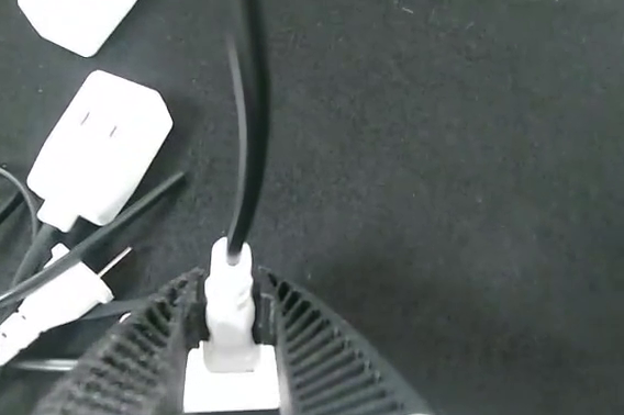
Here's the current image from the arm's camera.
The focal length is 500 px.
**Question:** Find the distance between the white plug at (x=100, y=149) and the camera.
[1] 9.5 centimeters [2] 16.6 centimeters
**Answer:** [2]

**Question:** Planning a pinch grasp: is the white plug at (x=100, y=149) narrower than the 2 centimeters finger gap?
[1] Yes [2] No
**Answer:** [2]

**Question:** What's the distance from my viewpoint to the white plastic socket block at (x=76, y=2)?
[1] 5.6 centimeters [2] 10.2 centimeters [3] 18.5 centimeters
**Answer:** [3]

